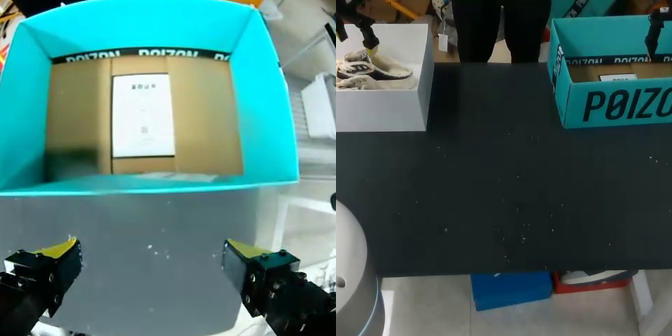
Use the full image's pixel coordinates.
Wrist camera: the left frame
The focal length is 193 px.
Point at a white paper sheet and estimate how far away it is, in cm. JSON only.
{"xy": [142, 114], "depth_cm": 34.5}
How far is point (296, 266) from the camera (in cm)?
6.4
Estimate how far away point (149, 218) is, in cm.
34.9
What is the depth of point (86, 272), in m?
0.348
